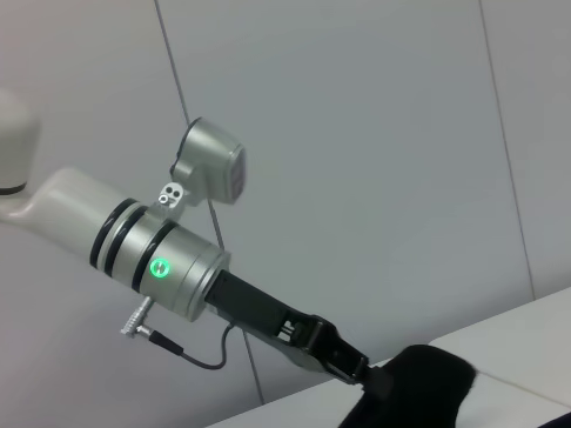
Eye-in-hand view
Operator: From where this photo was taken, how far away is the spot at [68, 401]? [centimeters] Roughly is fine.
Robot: 76 cm.
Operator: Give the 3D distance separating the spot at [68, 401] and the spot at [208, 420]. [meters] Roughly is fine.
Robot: 0.16 m.
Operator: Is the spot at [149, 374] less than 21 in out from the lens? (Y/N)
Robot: N.
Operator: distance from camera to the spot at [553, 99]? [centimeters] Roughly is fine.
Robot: 92 cm.
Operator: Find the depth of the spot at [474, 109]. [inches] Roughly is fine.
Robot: 35 in.
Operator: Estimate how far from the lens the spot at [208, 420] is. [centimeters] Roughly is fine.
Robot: 81 cm.
